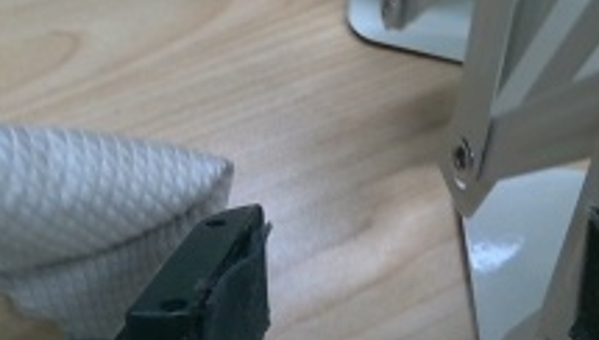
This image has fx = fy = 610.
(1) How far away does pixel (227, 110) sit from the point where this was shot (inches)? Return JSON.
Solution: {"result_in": 7}
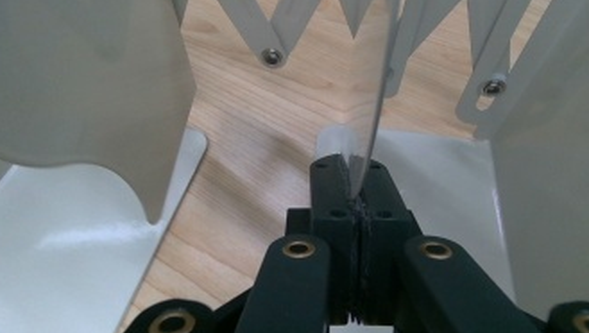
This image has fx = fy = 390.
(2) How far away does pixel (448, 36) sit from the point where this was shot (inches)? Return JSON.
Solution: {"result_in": 9}
